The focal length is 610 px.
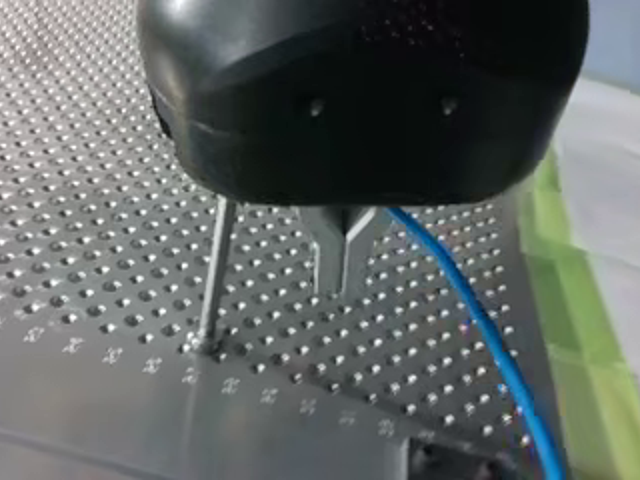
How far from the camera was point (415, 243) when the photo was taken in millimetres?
429

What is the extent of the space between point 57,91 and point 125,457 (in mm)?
337

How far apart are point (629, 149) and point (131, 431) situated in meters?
0.61

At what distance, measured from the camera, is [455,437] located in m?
0.30

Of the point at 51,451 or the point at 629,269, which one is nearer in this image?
the point at 51,451

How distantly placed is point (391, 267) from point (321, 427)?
0.461 feet

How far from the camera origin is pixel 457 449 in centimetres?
29.8

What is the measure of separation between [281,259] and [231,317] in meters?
0.06

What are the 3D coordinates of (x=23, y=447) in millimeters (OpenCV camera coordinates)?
(-124, 86, 247)

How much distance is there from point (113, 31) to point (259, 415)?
0.46 metres

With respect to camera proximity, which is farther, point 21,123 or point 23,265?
point 21,123

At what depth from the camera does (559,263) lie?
0.45 metres

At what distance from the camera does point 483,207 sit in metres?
0.49

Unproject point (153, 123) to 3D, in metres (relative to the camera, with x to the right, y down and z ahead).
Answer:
(-0.132, -0.092, 0.477)

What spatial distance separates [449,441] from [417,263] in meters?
0.14

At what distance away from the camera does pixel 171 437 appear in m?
0.27

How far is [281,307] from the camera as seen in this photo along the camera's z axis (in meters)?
0.35

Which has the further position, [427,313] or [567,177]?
[567,177]

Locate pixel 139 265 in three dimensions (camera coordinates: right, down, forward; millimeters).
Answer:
(-105, 14, 348)

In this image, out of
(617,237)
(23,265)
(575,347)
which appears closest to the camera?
(23,265)

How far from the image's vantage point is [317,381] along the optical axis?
0.31 meters

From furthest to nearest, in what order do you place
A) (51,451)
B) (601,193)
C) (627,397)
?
1. (601,193)
2. (627,397)
3. (51,451)

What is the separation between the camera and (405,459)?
0.932 feet
